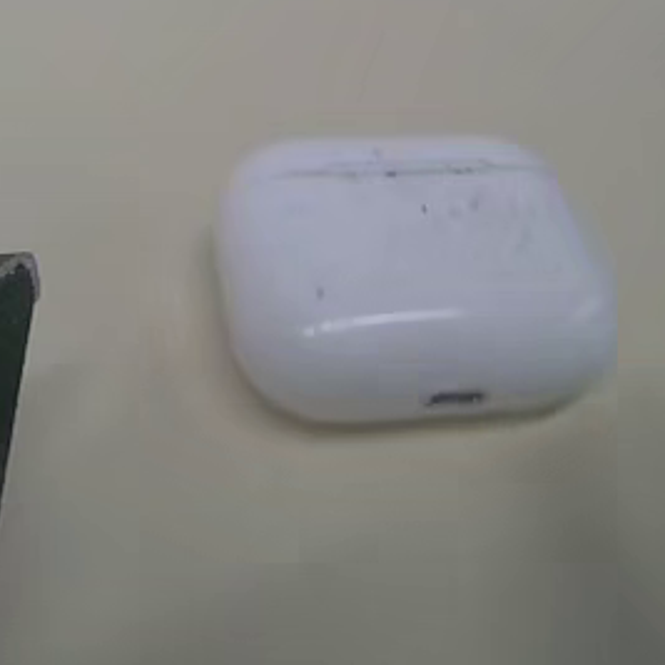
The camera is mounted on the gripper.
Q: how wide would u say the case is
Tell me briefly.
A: 54 millimeters
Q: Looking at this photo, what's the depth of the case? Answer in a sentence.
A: The camera is 131 millimeters from the case.
